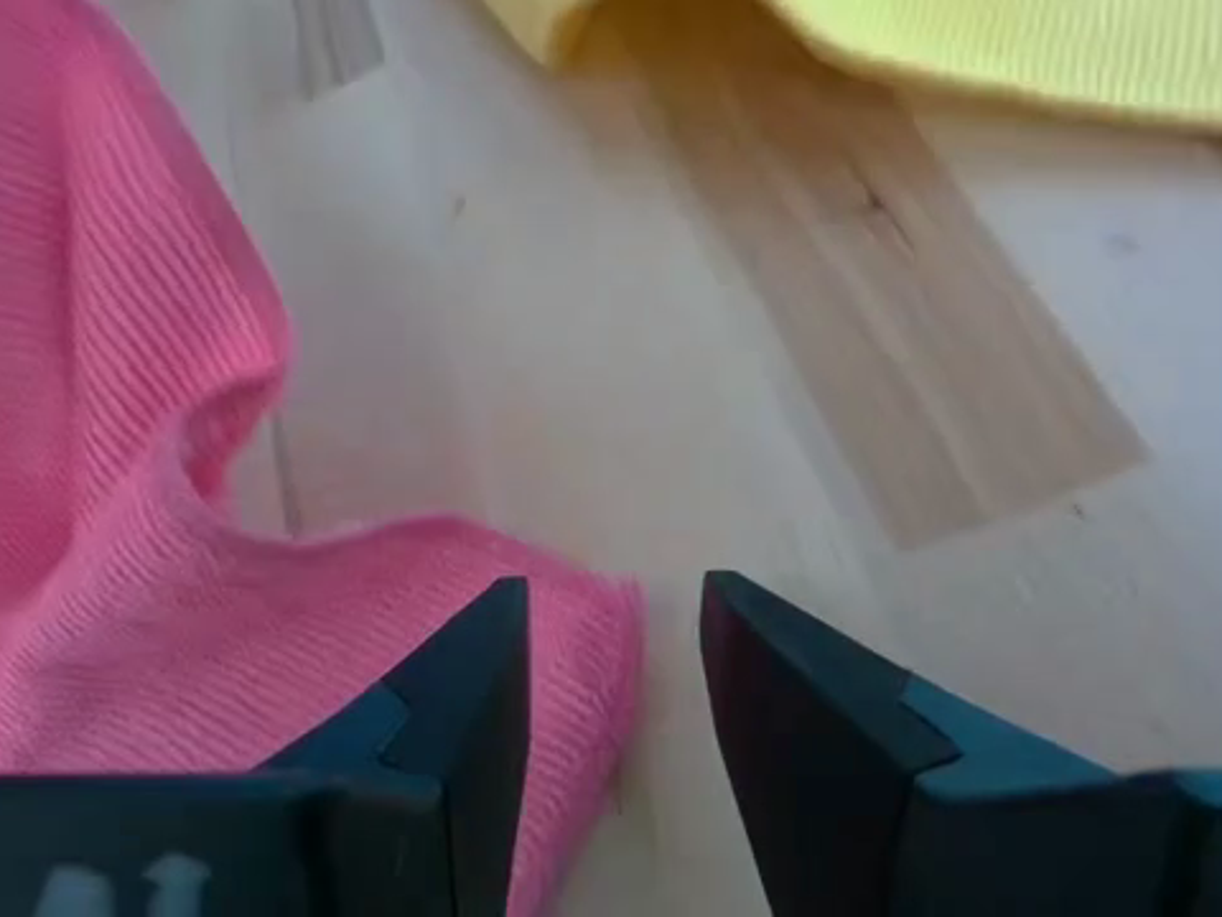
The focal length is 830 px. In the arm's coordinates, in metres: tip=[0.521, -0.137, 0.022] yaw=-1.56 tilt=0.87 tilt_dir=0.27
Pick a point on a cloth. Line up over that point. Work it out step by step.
Cloth: pixel (3, 607)
Going straight down, the gripper lands at: (634, 643)
Error right in the picture ≈ -0.103 m
Error up in the picture ≈ 0.009 m
Picture right, in the arm's axes = (cos(yaw), sin(yaw)) = (cos(-1.56), sin(-1.56)) = (0.011, -1.000)
Picture up, in the arm's axes = (-sin(yaw), cos(yaw)) = (1.000, 0.011)
Move = error right · picture right + error up · picture up = -0.103 · (0.011, -1.000) + 0.009 · (1.000, 0.011) = (0.008, 0.103) m
New position = tip + move = (0.521, -0.137) + (0.008, 0.103) = (0.529, -0.034) m
Length of the move = √(0.008² + 0.103²) = 0.103 m
Lined up already (within 0.02 m)? 0.103 ≥ 0.02, so no
